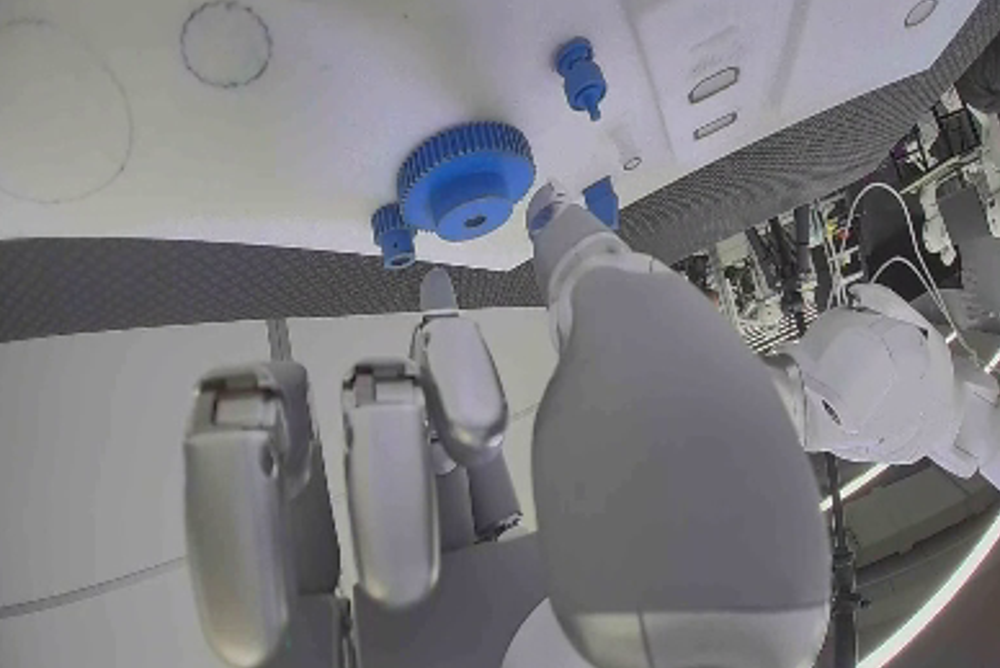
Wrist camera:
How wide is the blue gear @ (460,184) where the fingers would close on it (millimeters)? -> 55
